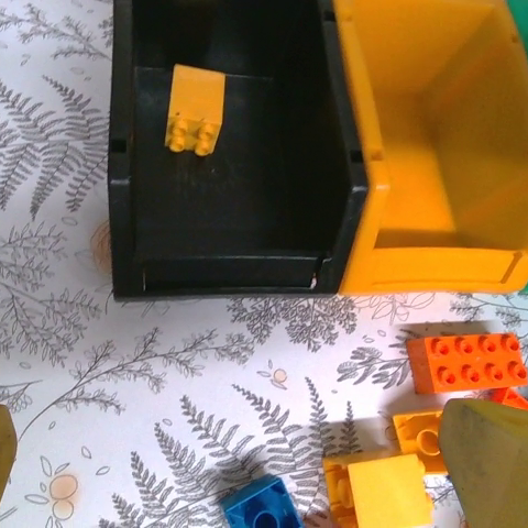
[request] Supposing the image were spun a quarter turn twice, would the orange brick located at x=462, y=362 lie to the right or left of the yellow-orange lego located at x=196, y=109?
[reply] left
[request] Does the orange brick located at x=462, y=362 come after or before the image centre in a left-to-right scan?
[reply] after
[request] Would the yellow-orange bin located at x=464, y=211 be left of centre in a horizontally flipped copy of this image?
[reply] yes
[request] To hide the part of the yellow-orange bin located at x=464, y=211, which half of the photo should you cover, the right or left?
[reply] right
